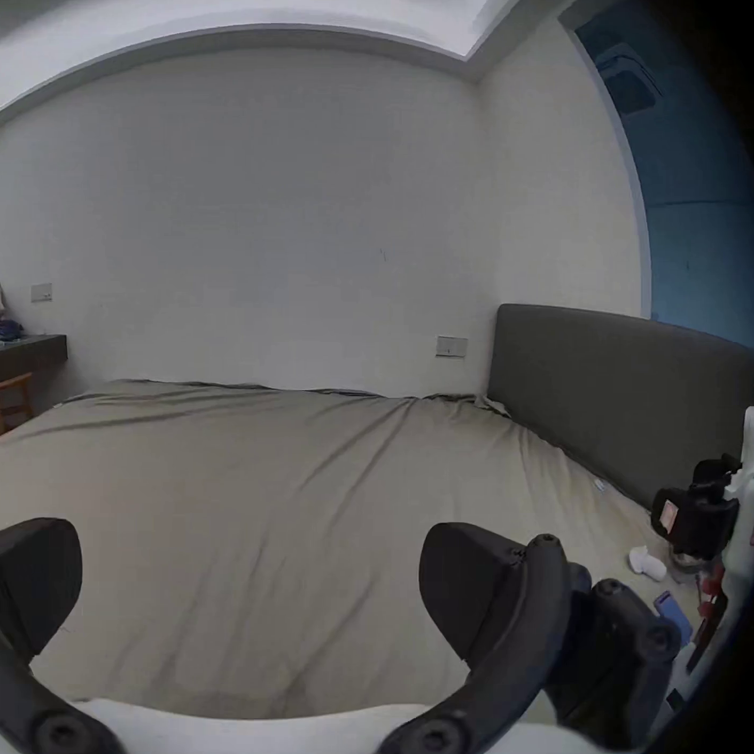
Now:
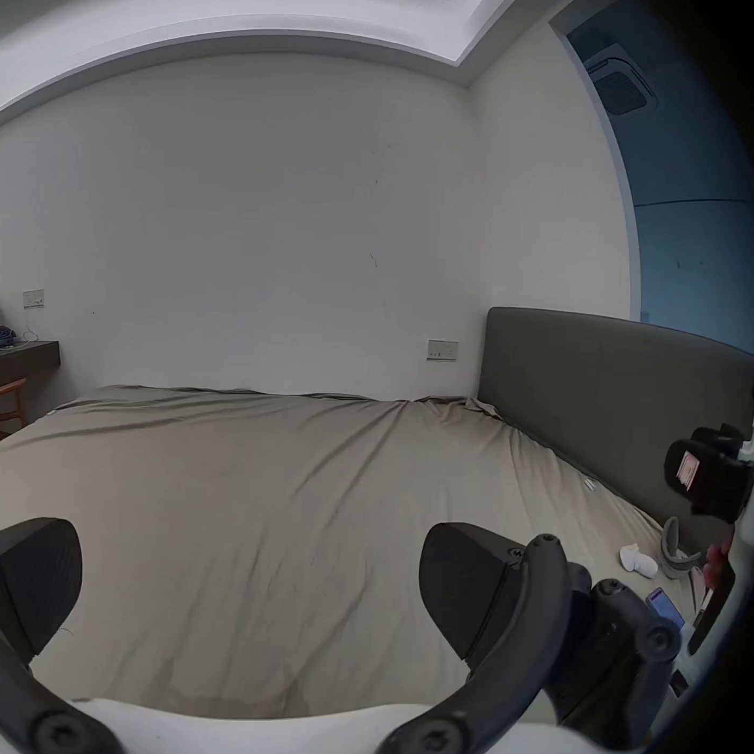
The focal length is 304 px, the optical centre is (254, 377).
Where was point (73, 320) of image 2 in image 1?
[80, 314]
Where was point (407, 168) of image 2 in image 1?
[416, 163]
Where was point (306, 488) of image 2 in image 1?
[311, 484]
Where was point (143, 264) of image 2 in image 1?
[150, 258]
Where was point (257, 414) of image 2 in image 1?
[264, 409]
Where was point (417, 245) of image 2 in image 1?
[426, 240]
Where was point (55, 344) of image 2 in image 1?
[63, 338]
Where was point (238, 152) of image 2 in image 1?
[245, 146]
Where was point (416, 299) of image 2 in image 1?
[425, 295]
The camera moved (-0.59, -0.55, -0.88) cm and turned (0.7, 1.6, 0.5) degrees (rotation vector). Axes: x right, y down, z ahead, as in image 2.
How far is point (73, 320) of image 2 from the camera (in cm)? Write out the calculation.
Same point in image 1: (80, 314)
Lens distortion: too large to triangulate
Depth by eye ≈ 142.5 cm
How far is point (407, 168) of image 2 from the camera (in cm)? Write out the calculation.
Same point in image 1: (416, 163)
Lens distortion: too large to triangulate
Depth by eye ≈ 111.6 cm
